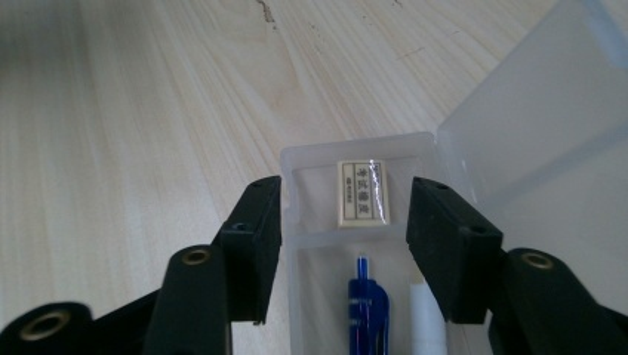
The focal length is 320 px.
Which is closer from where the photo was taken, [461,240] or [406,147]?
[461,240]

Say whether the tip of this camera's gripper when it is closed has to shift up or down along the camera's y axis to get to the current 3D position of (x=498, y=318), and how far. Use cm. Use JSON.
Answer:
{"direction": "down", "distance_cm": 2.3}

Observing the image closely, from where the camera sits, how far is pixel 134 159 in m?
0.177

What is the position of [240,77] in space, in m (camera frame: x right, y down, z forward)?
(-0.044, -0.061, 0.196)

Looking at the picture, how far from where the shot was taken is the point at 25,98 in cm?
20.1

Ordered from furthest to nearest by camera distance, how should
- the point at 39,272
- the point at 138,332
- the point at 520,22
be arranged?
the point at 520,22, the point at 39,272, the point at 138,332

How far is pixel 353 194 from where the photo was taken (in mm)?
145

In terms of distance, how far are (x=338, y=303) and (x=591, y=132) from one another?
10.6 centimetres

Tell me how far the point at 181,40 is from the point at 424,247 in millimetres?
206

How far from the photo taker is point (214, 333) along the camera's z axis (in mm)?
48

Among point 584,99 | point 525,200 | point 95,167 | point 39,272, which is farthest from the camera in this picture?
point 95,167

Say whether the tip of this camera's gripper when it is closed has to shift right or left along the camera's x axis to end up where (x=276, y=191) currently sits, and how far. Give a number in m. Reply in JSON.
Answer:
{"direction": "left", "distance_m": 0.019}

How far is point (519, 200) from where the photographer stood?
0.105 m

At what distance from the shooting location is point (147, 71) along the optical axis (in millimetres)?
204

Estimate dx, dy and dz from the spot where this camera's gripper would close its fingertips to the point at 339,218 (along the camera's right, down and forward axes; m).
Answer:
(0.003, 0.011, 0.029)

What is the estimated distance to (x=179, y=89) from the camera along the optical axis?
196 mm

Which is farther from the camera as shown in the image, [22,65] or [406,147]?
[22,65]

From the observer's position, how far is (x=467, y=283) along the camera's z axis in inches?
2.77

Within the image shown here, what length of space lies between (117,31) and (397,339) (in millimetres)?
256

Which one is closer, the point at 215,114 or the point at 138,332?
the point at 138,332

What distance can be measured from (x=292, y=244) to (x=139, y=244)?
2.94 inches

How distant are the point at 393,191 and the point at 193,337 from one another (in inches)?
4.94

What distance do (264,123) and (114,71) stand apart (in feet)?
0.362

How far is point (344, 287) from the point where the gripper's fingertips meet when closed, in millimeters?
51

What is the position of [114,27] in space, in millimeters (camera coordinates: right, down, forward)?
(-140, -106, 224)

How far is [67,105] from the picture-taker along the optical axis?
19.7 centimetres

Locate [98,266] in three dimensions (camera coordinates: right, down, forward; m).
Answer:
(-0.103, 0.043, 0.152)
